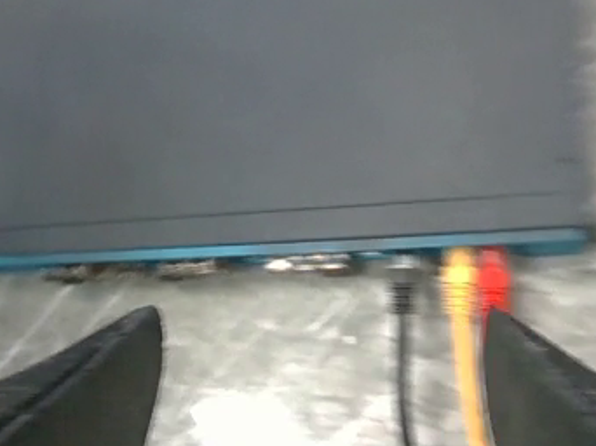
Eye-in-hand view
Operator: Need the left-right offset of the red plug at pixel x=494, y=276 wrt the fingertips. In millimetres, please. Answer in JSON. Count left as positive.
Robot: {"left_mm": -74}
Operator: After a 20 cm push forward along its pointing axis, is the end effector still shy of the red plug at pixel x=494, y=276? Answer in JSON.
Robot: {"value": false}
